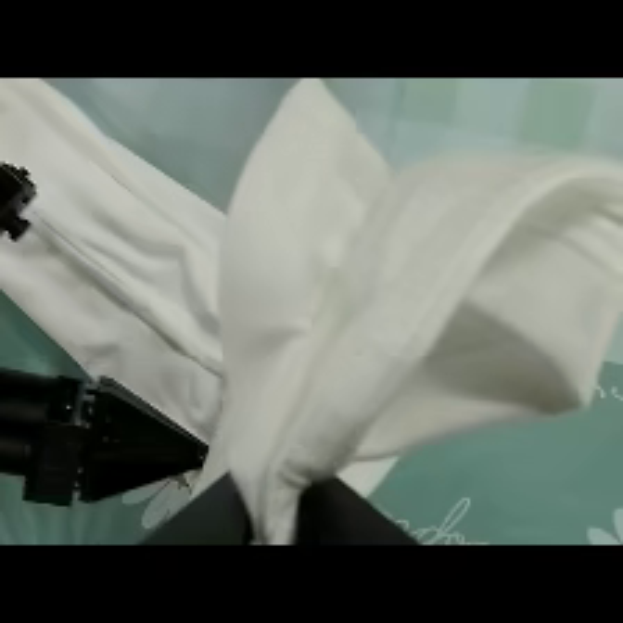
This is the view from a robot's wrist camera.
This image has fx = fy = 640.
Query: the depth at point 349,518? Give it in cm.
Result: Depth: 14.4 centimetres.
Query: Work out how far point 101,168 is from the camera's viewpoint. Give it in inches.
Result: Point 101,168 sits about 17.2 inches away.
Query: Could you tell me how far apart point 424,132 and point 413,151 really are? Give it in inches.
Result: It comes to 0.5 inches.
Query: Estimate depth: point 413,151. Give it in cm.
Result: Its depth is about 40.6 centimetres.
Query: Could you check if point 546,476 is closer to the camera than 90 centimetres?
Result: Yes.
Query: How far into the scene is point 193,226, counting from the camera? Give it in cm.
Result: Roughly 42.6 centimetres.
